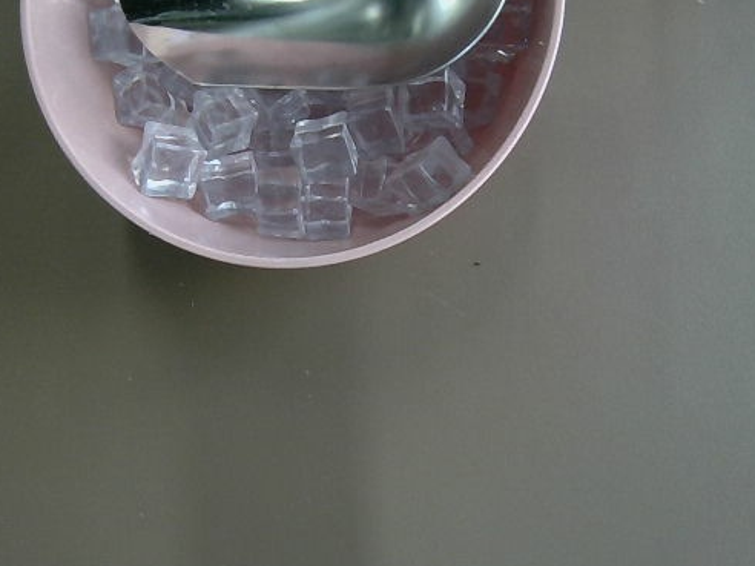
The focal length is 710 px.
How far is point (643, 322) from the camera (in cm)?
34.4
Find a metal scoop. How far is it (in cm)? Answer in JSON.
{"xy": [329, 14], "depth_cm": 25.8}
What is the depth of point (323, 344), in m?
0.35
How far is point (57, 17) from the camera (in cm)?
28.1
